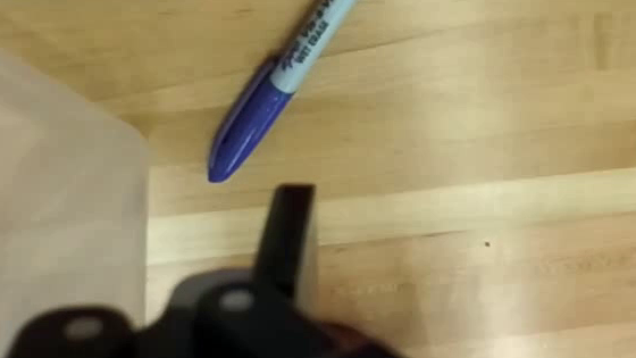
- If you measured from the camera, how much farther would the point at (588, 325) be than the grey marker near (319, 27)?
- 14.9 centimetres
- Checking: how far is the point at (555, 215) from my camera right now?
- 38.3 centimetres
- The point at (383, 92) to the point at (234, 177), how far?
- 7.2 centimetres
